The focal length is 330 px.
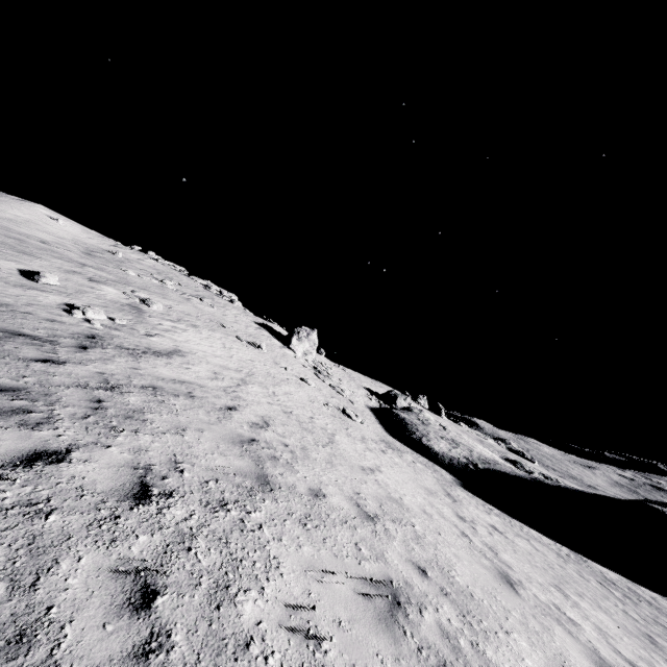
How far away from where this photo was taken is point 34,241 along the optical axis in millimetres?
19547

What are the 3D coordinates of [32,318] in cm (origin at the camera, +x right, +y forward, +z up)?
(-823, 913, 41)

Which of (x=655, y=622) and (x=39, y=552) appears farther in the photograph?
(x=655, y=622)

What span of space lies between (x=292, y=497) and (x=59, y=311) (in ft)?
34.8

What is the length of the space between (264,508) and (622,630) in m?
8.89

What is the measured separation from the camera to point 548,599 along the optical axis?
6.73 meters

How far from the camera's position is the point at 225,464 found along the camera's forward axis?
5.41 m

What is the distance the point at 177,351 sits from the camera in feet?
44.0

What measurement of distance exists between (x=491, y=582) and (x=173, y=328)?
15.9 metres

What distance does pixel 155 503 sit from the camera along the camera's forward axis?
3553 mm

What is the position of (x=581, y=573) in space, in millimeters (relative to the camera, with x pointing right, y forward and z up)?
(9156, 12336, -8886)

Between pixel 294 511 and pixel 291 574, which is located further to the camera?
pixel 294 511

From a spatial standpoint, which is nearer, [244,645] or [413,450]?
[244,645]

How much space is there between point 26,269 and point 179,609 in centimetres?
1643

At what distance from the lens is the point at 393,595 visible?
4.04 metres

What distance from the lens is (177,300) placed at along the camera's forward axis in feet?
82.6

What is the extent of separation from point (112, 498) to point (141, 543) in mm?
684

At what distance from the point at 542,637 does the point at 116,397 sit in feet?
25.7

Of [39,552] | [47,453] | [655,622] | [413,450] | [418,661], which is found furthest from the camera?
[413,450]

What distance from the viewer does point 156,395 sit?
290 inches

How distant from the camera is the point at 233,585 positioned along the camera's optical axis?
2.97m

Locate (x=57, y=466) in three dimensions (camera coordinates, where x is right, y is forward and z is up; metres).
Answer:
(-2.85, 3.45, -1.38)

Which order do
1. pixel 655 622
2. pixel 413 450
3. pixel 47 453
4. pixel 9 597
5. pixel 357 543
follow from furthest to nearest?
pixel 413 450 → pixel 655 622 → pixel 357 543 → pixel 47 453 → pixel 9 597
